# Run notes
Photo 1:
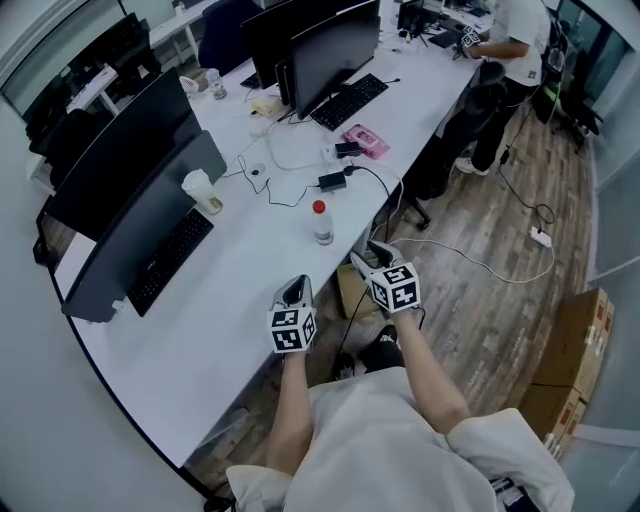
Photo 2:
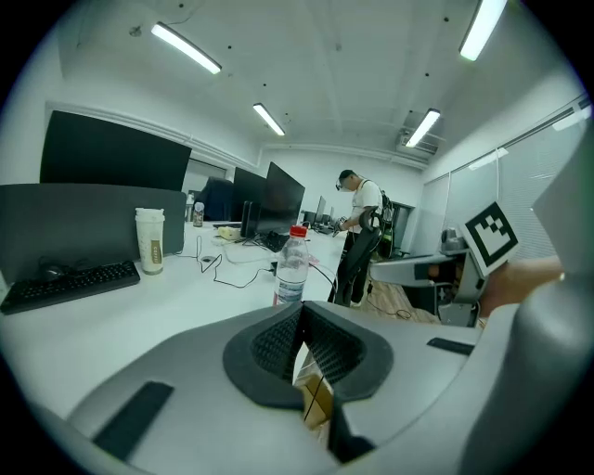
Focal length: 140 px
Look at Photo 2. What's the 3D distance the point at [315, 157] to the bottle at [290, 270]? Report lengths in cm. Approximately 412.4 centimeters
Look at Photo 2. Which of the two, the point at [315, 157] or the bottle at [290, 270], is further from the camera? The point at [315, 157]
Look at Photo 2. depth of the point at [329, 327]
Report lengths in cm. Approximately 7.0 centimeters
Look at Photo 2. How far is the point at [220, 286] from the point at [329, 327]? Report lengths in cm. Approximately 41.4 centimeters
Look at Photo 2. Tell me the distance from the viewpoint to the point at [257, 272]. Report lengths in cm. Approximately 51.9 centimeters
